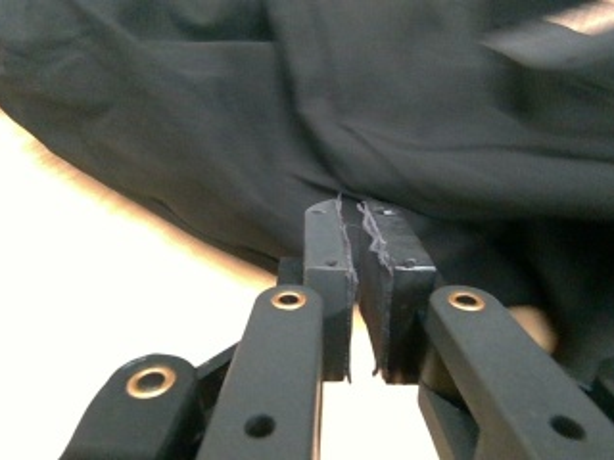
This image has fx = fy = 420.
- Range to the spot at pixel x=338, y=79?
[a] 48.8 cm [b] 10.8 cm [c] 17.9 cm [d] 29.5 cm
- c
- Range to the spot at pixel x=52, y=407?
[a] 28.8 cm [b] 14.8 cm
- b
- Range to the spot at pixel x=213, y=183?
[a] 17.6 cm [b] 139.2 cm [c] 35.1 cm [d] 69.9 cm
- a
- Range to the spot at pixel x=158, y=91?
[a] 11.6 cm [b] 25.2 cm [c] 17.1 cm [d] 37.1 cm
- c
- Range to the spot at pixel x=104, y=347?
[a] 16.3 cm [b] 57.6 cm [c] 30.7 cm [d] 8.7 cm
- a
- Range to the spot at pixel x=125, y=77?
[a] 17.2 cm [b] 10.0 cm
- a
